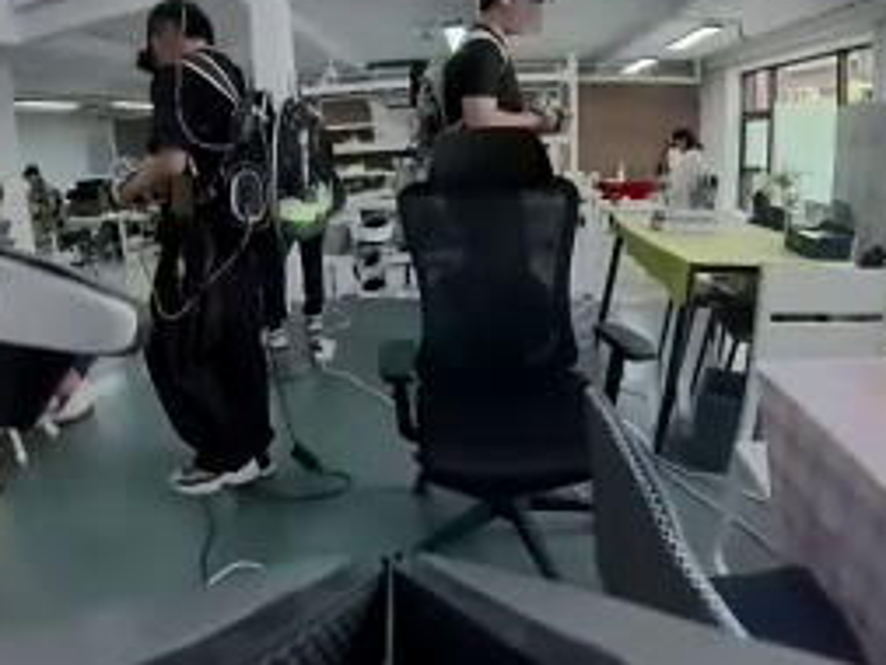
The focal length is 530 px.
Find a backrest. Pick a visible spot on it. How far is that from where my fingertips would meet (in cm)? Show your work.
Where the fingertips would meet: at (370, 553), depth ≈ 10.7 cm
Backrest: at (488, 253), depth ≈ 147.0 cm
Ahead = object depth − fingertip depth = 147.0 − 10.7 = 136.3 cm
Right of the fingertips ≈ 24.6 cm
Down from the fingertips ≈ -19.5 cm
Total distance = √(ahead² + right² + down²) = √(136.3² + 24.6² + (-19.5)²) = 139.9 cm
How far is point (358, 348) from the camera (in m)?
3.105
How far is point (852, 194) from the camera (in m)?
3.923
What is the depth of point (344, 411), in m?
2.347
